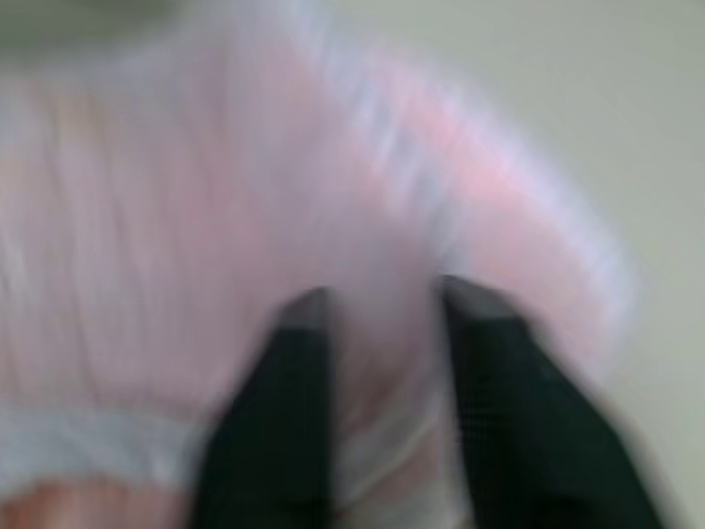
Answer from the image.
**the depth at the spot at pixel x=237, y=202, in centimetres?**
13.2cm

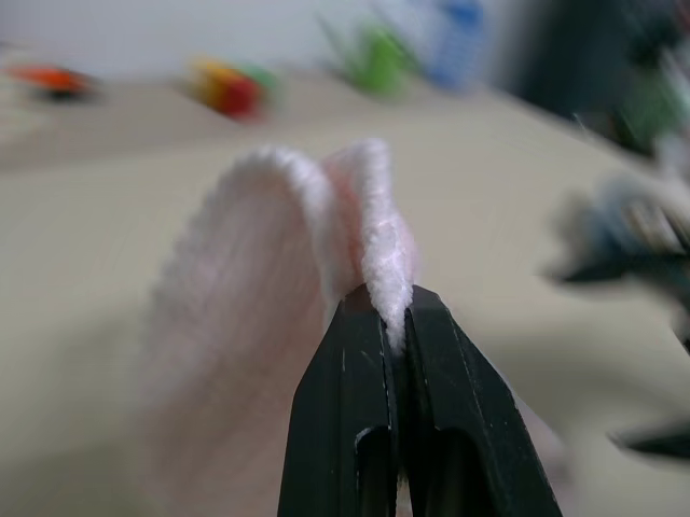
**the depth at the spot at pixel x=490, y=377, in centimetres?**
6.5cm

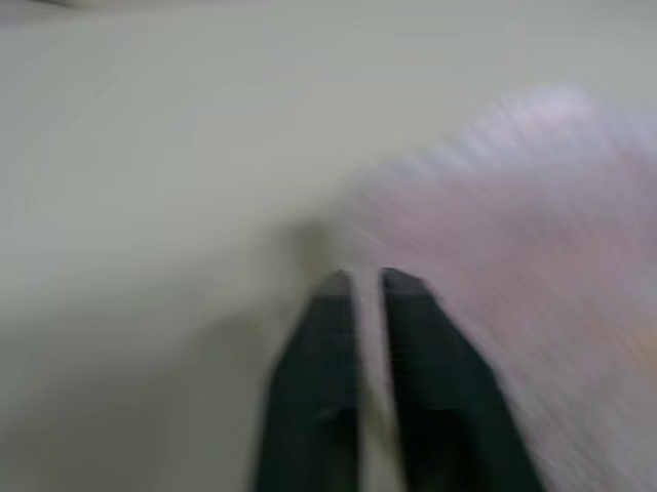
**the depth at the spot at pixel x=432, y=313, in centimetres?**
7.6cm

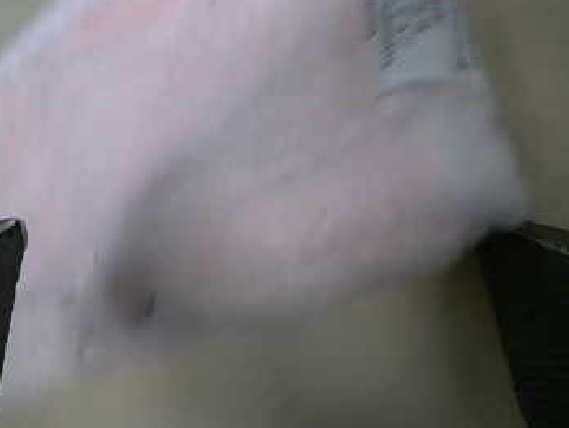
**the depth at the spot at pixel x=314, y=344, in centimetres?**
10.2cm

